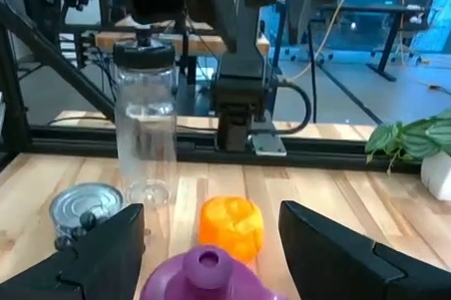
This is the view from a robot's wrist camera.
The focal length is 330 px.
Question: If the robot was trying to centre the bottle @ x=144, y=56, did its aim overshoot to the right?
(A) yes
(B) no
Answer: A

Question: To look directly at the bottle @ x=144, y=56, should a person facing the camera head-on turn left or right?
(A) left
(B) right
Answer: B

